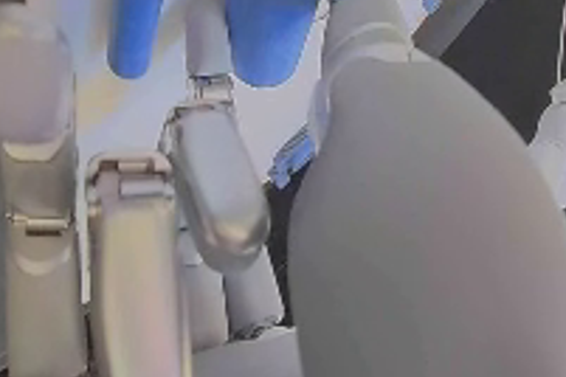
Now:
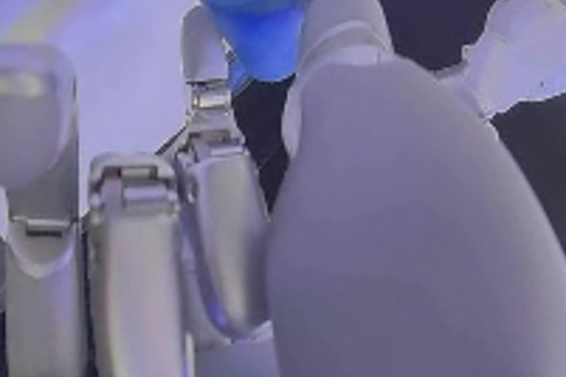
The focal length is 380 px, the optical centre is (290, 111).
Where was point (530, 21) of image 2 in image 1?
out of view
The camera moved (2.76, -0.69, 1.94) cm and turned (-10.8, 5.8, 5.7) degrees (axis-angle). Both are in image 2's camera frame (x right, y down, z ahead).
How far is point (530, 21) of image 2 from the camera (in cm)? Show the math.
In image 1: out of view, so can't triangulate
Depth ≈ 31.2 cm
